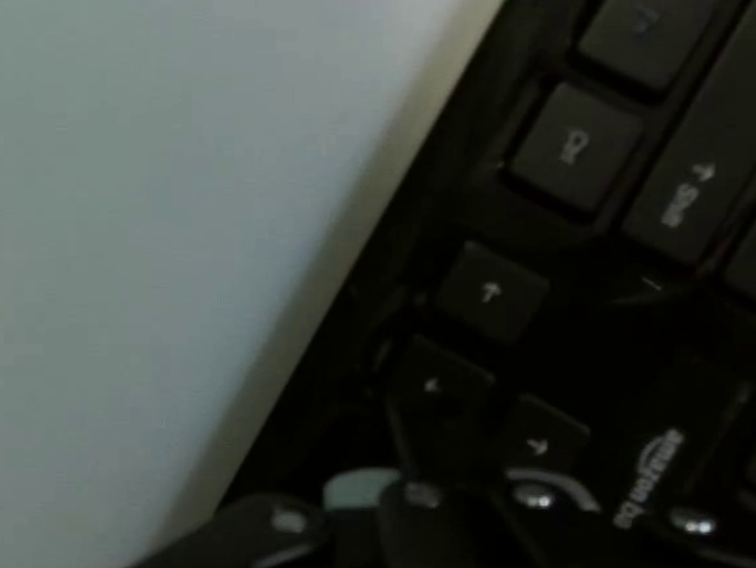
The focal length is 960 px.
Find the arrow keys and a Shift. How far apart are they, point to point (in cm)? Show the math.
Arrow keys: pixel (491, 292), depth ≈ 17.0 cm
Shift: pixel (730, 131), depth ≈ 16.3 cm
Gap across the image ≈ 4.7 cm
Depth gap = 17.0 − 16.3 = 0.7 cm
Distance = √(gap across the image² + depth gap²) = √(4.7² + 0.7²) = 4.8 cm
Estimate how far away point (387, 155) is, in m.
0.188
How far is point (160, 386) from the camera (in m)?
0.195
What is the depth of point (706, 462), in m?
0.165
